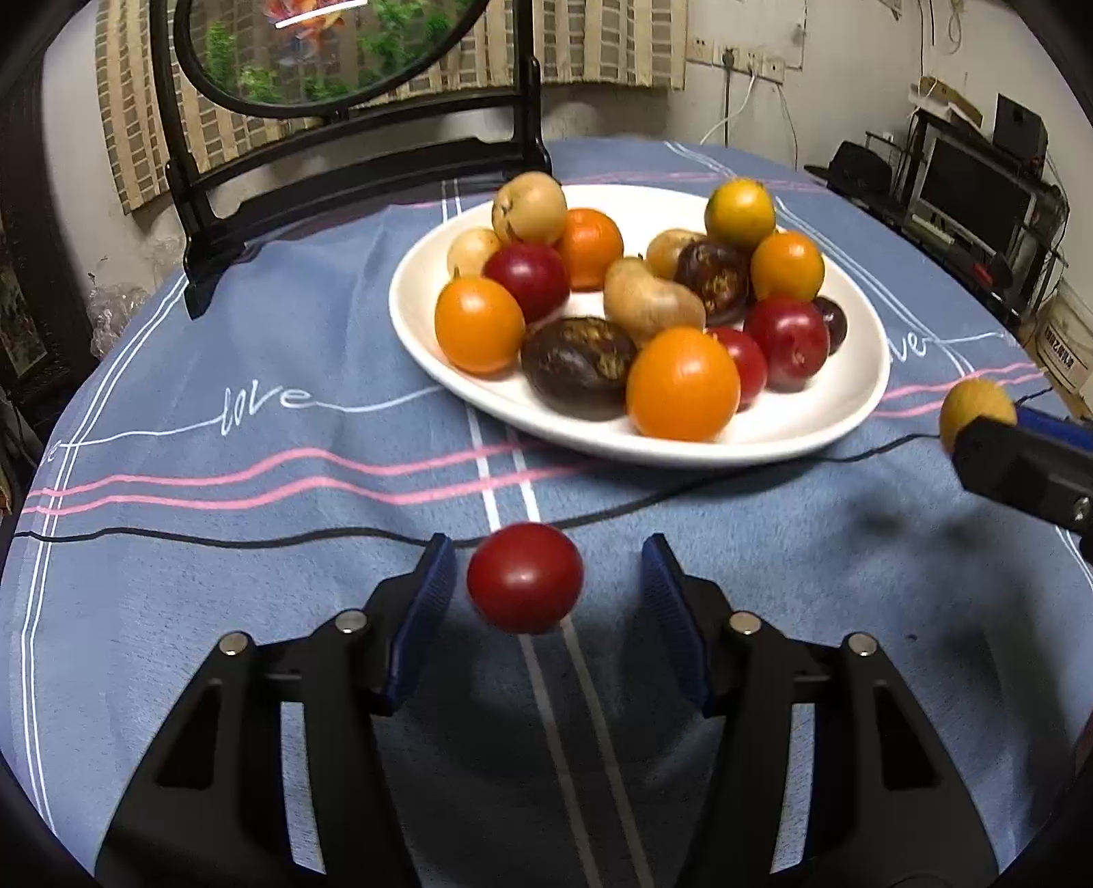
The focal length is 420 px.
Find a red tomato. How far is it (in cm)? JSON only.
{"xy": [524, 578], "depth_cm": 10.2}
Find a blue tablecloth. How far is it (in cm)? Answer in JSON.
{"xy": [239, 615], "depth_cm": 11.0}
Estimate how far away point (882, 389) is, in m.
0.130
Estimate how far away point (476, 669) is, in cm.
10.7
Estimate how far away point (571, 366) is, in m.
0.144
